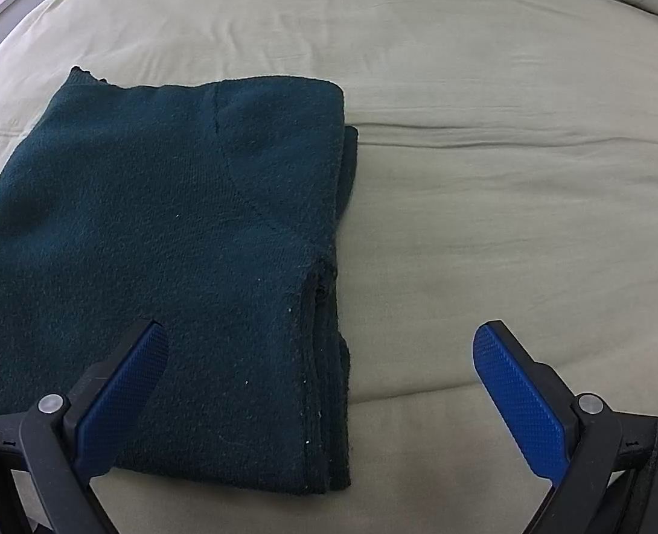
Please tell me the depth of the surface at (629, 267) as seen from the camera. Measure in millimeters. 190 mm.
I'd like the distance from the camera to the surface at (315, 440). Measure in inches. 4.9 in.
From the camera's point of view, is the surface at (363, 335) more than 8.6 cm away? Yes.
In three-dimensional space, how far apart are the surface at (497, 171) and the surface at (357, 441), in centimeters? 18.6 cm.
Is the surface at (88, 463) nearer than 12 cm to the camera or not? Yes.
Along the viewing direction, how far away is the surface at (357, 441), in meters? 0.154 m.
